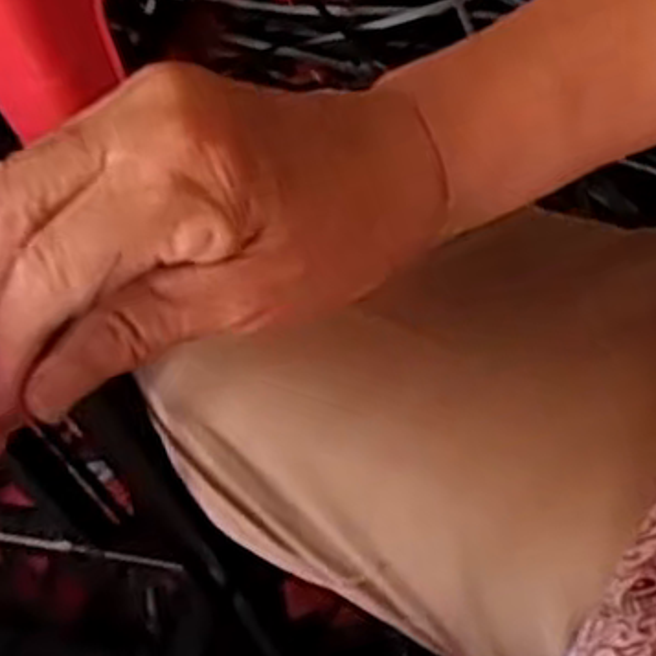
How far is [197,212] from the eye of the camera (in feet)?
0.967

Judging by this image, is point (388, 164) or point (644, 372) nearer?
point (388, 164)

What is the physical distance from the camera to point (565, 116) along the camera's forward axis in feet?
1.104

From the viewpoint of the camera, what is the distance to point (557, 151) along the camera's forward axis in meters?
0.340

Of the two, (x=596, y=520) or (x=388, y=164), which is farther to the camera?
(x=596, y=520)

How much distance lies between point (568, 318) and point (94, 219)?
0.169m

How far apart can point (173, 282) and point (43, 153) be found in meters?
0.045

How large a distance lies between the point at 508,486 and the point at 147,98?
0.599 ft

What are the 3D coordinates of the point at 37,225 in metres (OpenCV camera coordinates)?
(-0.071, -0.026, 0.307)

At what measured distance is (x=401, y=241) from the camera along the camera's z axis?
331 millimetres

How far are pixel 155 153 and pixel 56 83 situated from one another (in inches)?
23.31

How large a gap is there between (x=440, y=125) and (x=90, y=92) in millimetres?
572

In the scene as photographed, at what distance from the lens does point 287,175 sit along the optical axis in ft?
0.999

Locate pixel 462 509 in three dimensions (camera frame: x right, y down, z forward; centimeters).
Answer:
(4.5, 6.0, 41.7)

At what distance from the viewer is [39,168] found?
30.5 centimetres

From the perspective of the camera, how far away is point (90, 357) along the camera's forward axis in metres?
0.316

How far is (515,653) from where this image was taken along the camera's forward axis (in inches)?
16.72

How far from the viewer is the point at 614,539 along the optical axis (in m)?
0.394

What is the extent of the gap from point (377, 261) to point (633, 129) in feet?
0.284

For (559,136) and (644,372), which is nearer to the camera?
(559,136)

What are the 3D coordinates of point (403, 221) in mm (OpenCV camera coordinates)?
(20, -29, 329)
